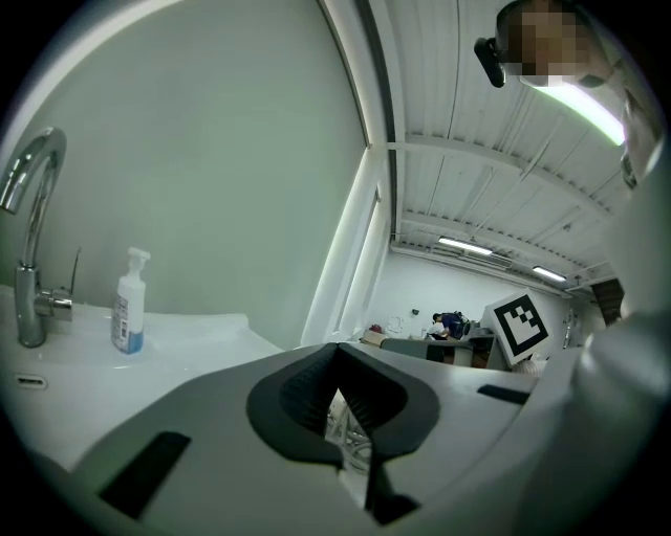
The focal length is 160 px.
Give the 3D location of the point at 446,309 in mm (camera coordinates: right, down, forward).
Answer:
(2598, 927, 3183)

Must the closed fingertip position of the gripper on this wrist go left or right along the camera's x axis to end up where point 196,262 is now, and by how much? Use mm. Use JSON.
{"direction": "left", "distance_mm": 430}

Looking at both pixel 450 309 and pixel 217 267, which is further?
pixel 450 309

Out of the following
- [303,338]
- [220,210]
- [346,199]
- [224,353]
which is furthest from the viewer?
[346,199]

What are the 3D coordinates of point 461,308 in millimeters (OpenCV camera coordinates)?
(2979, 908, 3066)

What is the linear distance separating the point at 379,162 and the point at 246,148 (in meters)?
1.368

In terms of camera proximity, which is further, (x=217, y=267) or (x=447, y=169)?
(x=447, y=169)

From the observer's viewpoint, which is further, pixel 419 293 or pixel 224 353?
pixel 419 293

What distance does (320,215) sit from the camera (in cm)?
99.7

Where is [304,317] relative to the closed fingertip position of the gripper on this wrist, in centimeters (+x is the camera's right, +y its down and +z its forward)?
(-22.2, 29.9, 100.9)

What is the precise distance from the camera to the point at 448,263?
11.011 feet

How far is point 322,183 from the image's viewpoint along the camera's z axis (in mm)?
923

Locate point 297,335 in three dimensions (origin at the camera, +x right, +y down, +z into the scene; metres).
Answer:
(-0.261, 0.471, 1.066)

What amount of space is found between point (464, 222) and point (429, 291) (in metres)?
1.731

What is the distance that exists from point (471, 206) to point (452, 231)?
0.624 metres

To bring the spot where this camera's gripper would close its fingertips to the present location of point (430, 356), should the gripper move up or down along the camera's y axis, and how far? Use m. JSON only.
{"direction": "down", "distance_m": 0.040}

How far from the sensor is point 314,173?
2.695 ft

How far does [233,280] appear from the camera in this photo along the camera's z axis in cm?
54.0

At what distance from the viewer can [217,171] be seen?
381 millimetres

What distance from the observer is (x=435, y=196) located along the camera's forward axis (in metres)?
2.135

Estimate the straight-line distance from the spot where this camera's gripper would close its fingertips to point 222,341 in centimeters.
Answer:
40.6

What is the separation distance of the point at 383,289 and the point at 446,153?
2.997 m

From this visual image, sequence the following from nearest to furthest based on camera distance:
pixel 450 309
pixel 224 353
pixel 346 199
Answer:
pixel 224 353 → pixel 346 199 → pixel 450 309

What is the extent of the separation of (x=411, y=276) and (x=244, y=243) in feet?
12.345

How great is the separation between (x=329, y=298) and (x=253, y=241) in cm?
72.6

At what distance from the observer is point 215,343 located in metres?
0.323

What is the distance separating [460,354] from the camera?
0.131 meters
